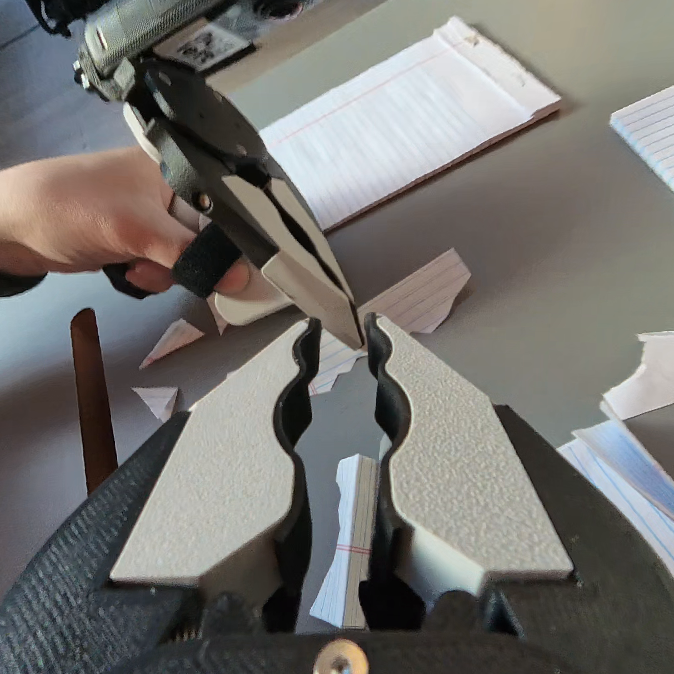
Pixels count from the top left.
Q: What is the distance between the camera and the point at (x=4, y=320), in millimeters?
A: 346 mm
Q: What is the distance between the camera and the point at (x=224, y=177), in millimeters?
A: 204 mm
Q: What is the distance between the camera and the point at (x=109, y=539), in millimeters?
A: 68 mm
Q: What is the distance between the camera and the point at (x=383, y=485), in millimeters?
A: 76 mm
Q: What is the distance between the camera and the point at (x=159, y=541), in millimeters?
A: 68 mm
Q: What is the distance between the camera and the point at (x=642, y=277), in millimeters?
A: 209 mm
